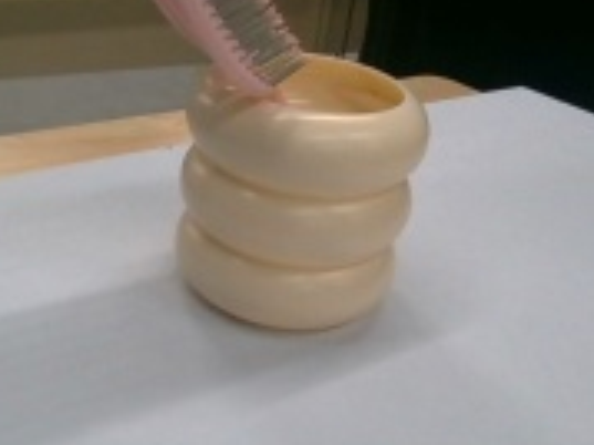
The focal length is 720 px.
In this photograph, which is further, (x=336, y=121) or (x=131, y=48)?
(x=131, y=48)

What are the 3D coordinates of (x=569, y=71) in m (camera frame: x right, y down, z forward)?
(0.469, -0.261, 1.285)

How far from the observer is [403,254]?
0.397 meters

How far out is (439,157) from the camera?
20.75 inches

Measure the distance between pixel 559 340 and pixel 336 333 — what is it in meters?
0.108

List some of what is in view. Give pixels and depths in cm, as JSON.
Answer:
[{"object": "cup", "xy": [300, 200], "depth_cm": 28.5}]

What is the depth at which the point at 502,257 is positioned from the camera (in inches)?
16.17

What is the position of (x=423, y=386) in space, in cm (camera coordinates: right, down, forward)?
(5.2, 6.8, 30.0)

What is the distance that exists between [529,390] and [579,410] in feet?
0.067

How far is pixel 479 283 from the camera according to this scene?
1.248 ft

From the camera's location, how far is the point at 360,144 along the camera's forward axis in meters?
0.276

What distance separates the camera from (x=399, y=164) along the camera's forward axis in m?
0.288

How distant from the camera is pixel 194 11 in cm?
23.5

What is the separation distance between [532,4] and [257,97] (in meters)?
1.178

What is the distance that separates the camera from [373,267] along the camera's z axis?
0.317 meters

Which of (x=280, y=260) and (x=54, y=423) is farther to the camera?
(x=280, y=260)

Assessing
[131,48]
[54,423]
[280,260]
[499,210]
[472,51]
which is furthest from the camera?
[131,48]

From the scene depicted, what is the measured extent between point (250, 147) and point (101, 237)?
0.127 meters
